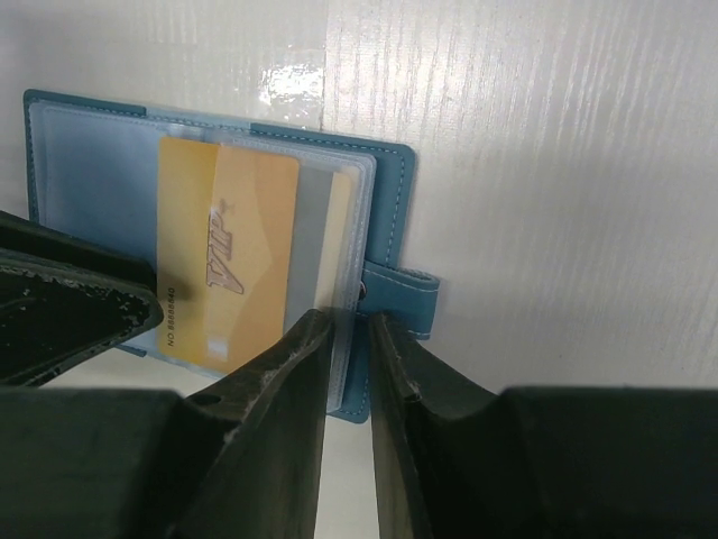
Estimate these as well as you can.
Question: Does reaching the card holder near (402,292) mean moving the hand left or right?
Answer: Right!

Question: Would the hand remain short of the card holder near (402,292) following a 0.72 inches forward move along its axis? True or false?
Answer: False

